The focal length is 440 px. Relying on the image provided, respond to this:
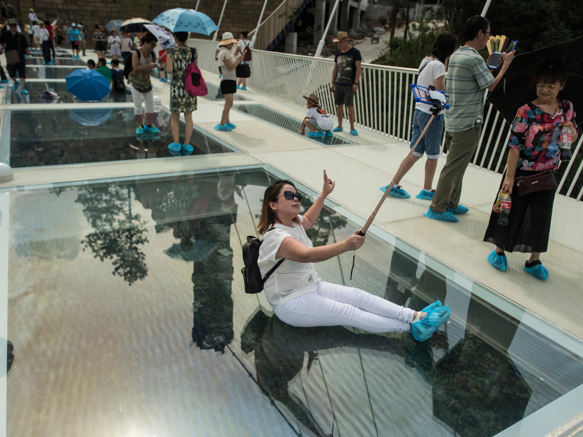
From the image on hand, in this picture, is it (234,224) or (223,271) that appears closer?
(223,271)

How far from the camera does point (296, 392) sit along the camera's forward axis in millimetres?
2348

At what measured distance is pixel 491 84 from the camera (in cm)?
418

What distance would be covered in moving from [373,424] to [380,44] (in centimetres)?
3247

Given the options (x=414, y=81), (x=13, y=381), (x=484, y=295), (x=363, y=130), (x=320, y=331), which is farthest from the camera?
(x=363, y=130)

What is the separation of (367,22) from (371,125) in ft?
108

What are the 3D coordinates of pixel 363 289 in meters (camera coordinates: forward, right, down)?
(3.34, 0.54, 0.54)

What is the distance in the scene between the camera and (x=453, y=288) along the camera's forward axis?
3.44m

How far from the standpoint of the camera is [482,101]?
445cm

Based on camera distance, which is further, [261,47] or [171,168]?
[261,47]

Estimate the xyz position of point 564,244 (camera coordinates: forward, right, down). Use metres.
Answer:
(4.31, 2.65, 0.26)

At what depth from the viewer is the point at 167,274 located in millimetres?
3365

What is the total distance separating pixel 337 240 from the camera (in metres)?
4.08

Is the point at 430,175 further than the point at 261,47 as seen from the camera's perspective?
No

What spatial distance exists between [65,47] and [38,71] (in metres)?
16.9

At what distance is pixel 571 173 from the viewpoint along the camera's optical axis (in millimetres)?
16312

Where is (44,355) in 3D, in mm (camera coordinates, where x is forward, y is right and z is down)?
(2463, -1368, 759)

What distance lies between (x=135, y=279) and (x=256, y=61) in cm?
1101

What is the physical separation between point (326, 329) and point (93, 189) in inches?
128

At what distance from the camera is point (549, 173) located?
3426 millimetres

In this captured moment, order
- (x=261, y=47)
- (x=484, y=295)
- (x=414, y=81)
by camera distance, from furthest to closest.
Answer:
(x=261, y=47) > (x=414, y=81) > (x=484, y=295)

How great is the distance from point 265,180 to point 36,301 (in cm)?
304

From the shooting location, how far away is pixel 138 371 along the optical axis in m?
2.40
